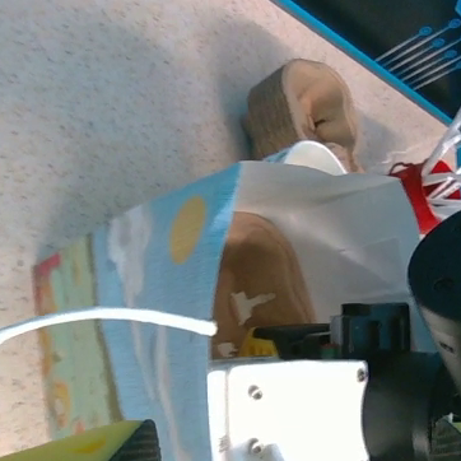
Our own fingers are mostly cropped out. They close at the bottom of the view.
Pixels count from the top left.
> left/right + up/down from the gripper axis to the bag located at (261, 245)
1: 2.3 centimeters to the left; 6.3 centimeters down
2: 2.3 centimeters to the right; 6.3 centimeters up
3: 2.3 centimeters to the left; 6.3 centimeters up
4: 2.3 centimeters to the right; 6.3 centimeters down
1
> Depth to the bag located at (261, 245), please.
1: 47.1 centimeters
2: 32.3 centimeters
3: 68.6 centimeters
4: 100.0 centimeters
2
